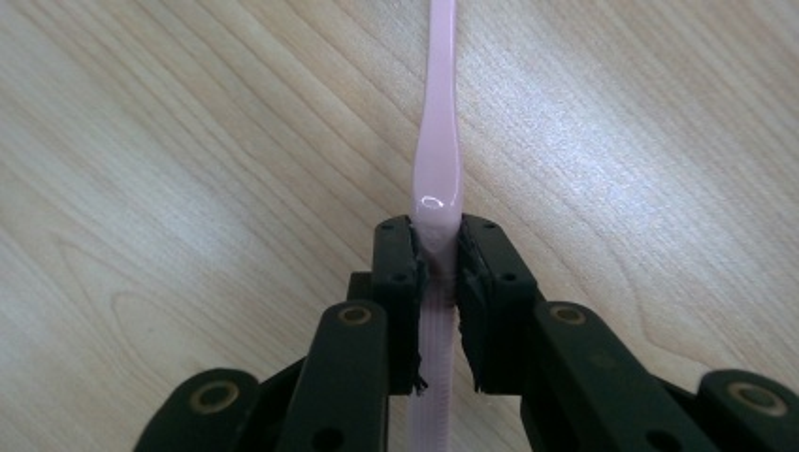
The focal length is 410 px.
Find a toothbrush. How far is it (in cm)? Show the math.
Location: (436, 211)
Edge pixels: (412, 224), (458, 226)
Size in the image = √((458 - 412)² + (226 - 224)²) = 46 px
True size ≈ 1.0 cm
Depth = focal length × true size / size in the image = 410 × 1.0 / 46 = 8.9 cm
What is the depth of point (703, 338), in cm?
13.3
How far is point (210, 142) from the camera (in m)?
0.141
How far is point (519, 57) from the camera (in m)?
0.127
